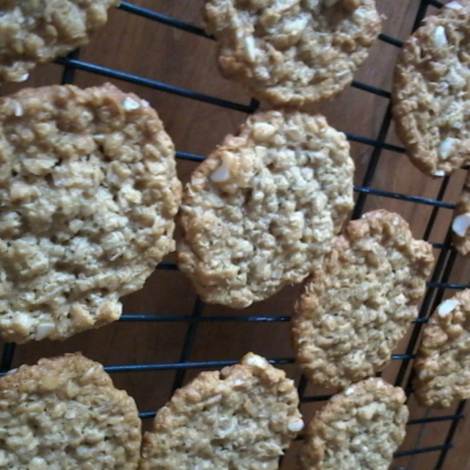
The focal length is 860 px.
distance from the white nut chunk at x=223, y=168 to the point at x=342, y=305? 7.4 centimeters.
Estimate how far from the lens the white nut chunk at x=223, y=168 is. 26.5 centimeters.
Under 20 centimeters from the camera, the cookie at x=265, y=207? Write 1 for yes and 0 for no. 0
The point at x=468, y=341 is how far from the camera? 35.1 centimeters.
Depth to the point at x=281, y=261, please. 28.5 centimeters.
